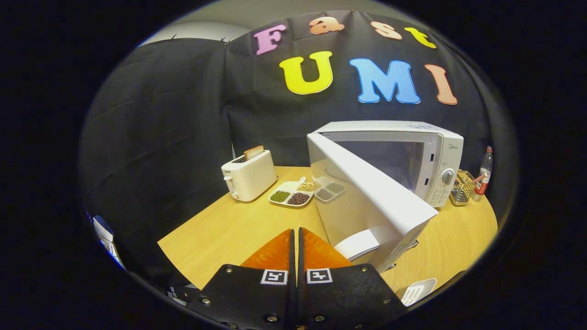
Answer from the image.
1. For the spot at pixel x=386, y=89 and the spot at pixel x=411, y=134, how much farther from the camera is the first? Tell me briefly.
0.291m farther.
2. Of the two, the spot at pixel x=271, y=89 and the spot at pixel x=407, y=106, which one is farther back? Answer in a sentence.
It's the spot at pixel x=271, y=89.
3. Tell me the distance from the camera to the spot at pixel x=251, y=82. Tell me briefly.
Approximately 0.746m.
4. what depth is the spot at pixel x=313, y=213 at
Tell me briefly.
Looks like 0.415m.
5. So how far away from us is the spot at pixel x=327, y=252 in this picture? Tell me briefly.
Depth: 0.096m.
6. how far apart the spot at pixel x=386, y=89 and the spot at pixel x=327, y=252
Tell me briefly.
About 0.814m apart.
